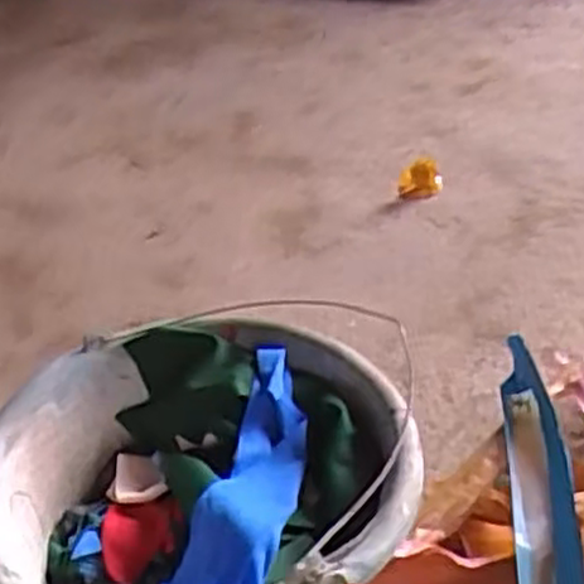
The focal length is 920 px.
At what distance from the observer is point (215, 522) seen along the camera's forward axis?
1.688ft

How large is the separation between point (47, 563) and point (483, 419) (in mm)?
368

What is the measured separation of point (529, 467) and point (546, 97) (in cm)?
74.7

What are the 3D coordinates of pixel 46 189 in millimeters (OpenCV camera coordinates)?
(-281, -116, 1059)

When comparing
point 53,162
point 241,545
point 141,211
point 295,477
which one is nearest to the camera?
point 241,545

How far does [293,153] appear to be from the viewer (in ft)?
3.717

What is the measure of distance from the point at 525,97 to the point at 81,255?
2.061 ft

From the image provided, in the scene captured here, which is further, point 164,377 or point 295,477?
point 164,377

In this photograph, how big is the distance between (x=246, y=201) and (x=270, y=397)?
477 mm

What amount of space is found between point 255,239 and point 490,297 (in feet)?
0.826

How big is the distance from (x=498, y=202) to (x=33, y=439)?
614 millimetres

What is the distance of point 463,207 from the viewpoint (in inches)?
39.62

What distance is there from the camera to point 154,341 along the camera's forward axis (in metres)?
0.609

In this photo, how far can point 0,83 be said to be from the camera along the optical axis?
52.62 inches

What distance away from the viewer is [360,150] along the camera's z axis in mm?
1128

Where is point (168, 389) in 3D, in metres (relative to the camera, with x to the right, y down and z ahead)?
(-0.083, 0.066, 0.617)

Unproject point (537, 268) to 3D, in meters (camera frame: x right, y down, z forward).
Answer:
(0.245, -0.023, 0.928)

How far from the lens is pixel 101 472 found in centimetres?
61.2

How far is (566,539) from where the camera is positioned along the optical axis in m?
0.569

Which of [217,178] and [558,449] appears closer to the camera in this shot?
[558,449]

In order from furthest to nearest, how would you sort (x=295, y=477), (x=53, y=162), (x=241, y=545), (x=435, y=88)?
(x=435, y=88), (x=53, y=162), (x=295, y=477), (x=241, y=545)

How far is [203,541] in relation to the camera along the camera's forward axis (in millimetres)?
516

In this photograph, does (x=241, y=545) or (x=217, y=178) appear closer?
(x=241, y=545)
